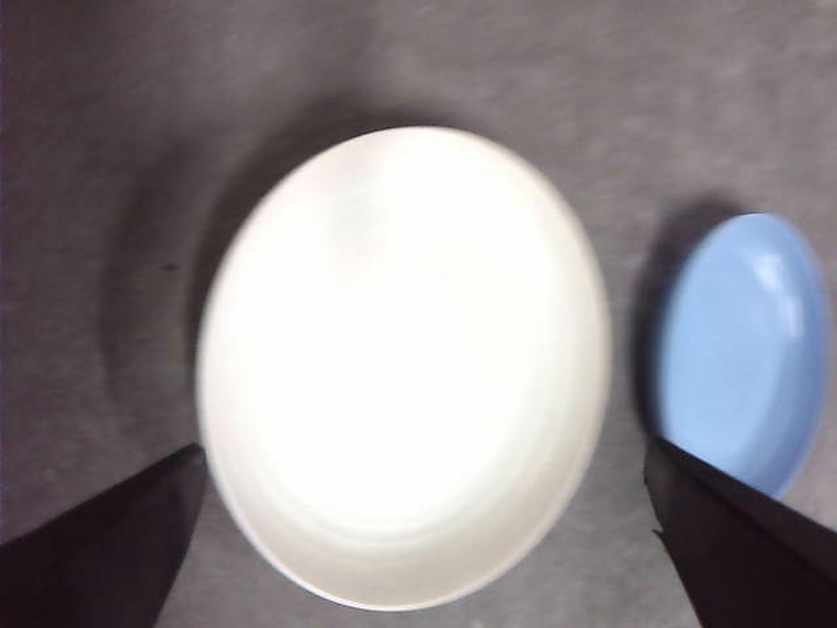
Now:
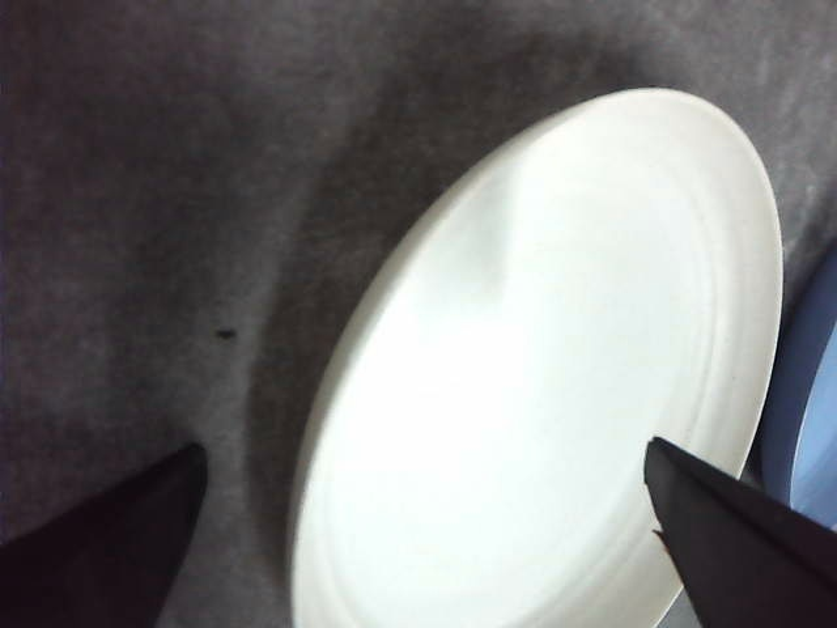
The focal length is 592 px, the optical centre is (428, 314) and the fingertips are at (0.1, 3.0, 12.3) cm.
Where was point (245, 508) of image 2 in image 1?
[186, 382]
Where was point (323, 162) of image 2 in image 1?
[227, 175]
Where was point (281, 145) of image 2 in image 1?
[197, 164]
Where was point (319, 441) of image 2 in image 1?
[211, 306]
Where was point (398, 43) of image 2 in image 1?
[271, 115]
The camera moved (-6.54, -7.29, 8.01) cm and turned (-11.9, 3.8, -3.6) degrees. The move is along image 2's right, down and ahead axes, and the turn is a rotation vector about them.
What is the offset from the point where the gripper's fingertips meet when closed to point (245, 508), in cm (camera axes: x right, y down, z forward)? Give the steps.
Match in image 1: (186, 382)
Lens distortion: small
With the camera's turn undone = (186, 382) rotated by (11.9, -3.8, 3.6) degrees = (139, 242)
Disparity in y = 242 - 508 = -266 px
Pixels from centre = 242 - 314 = -72 px
Depth = (focal length * move down - pixels from centre * move ahead) / disparity = (592 * (-7.29) - (-72) * 8.01) / (-266) = (-4315.68 - (-576.72)) / (-266) = -3738.96 / (-266) = 14.1 cm
Right of the camera = (x - centre x) * depth / focal length = (245 - 428) * 14.1 / 592 = -4.4 cm
Down from the camera = (y - centre y) * depth / focal length = (508 - 314) * 14.1 / 592 = 4.6 cm
From the fingertips = (right, down, depth) - fingertips = (-4.4, 4.6, 14.1) - (0.1, 3.0, 12.3) = (-4.5, 1.6, 1.8) cm
If I closed now, would that point be between the fingertips? no
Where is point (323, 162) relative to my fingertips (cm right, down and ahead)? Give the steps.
Match in image 1: (227, 175)
Lens distortion: small
With the camera's turn undone = (227, 175) rotated by (11.9, -3.8, 3.6) degrees = (178, 15)
Disparity in y = 15 - 162 = -147 px
Pixels from centre = 15 - 314 = -299 px
Depth = (focal length * move down - pixels from centre * move ahead) / disparity = (592 * (-7.29) - (-299) * 8.01) / (-147) = (-4315.68 - (-2394.99)) / (-147) = -1920.69 / (-147) = 13.1 cm
Right of the camera = (x - centre x) * depth / focal length = (323 - 428) * 13.1 / 592 = -2.3 cm
Down from the camera = (y - centre y) * depth / focal length = (162 - 314) * 13.1 / 592 = -3.4 cm
From the fingertips = (right, down, depth) - fingertips = (-2.3, -3.4, 13.1) - (0.1, 3.0, 12.3) = (-2.4, -6.4, 0.8) cm
If I closed now, would that point be between the fingertips? no
